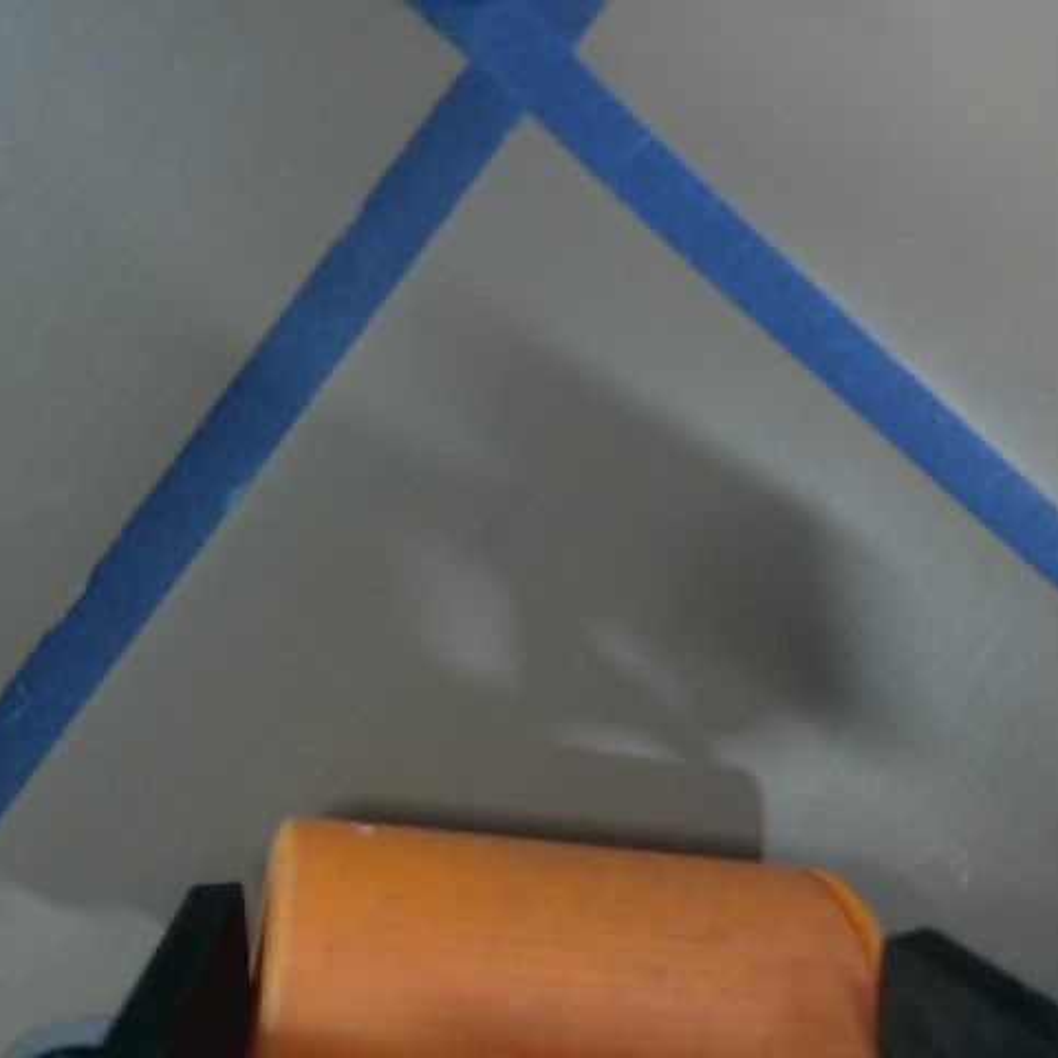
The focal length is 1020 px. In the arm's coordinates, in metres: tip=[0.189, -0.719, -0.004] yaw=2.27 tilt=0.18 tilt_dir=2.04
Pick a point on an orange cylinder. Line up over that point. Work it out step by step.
Orange cylinder: at (560, 940)
Going straight down, the gripper lands at: (559, 899)
Error right in the picture ≈ -0.006 m
Error up in the picture ≈ 0.009 m, after correcting for the viewing angle (in raw pixels, the point is below the landing spot)
Picture right, in the arm's axes = (cos(yaw), sin(yaw)) = (cos(2.27), sin(2.27)) = (-0.644, 0.765)
Picture up, in the arm's axes = (-sin(yaw), cos(yaw)) = (-0.765, -0.644)
Move = error right * picture right + error up * picture up = -0.006 * (-0.644, 0.765) + 0.009 * (-0.765, -0.644) = (-0.003, -0.010) m
Target = tip + move = (0.189, -0.719) + (-0.003, -0.010) = (0.186, -0.729) m
Distance to move = sqrt((-0.003)^2 + (-0.010)^2) = 0.010 m
Already lined up (within 0.02 m)? 0.010 < 0.02, so yes
